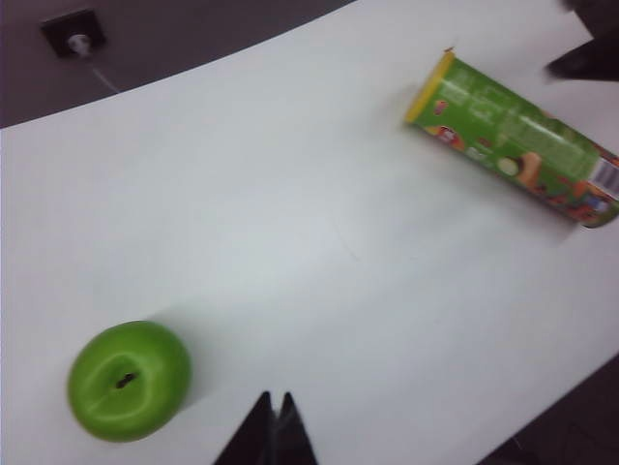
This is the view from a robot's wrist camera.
Sideways and up-down adjustment to point the claw at the yellow lid in mm? Use a full sentence.

To line the gripper up with the yellow lid, it should move 111 mm to the right and 17 mm up.

Is the apple right of the gripper or left of it? Use a full sentence.

To reach the apple, the hand has to go left.

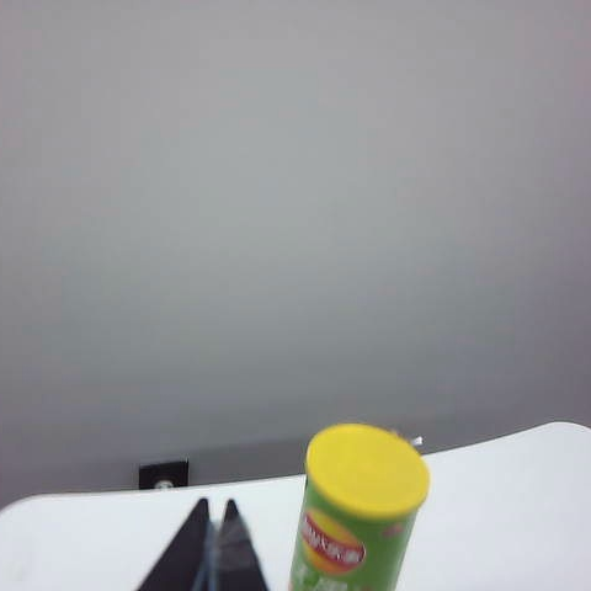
Is the yellow lid right of the gripper or left of it? Use a full sentence.

To reach the yellow lid, the hand has to go right.

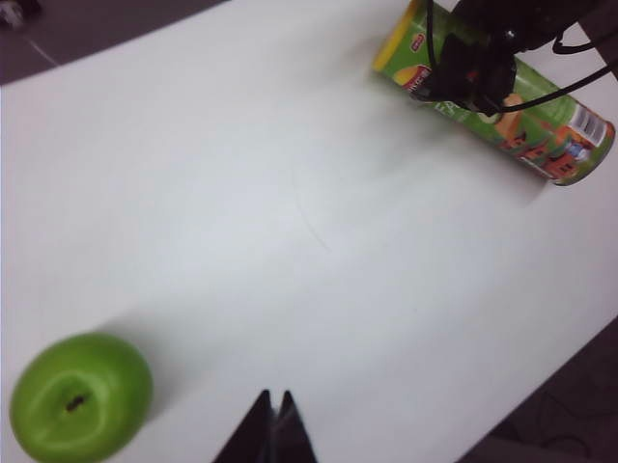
Is the apple right of the gripper or left of it? Use a full sentence.

To reach the apple, the hand has to go left.

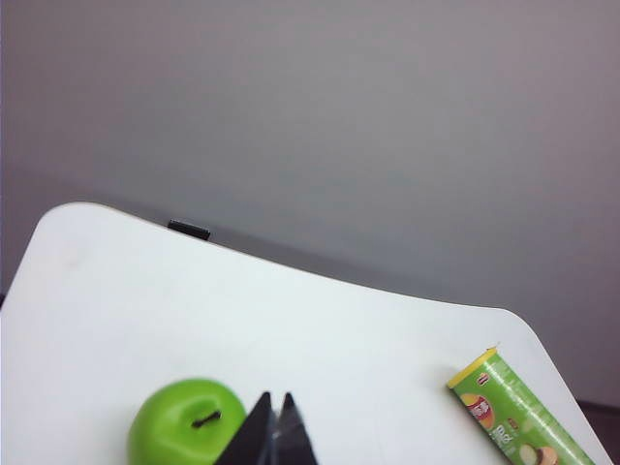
Is the apple seen at <188, 421> right of the gripper or left of it? Use a full sentence.

To reach the apple seen at <188, 421>, the hand has to go left.

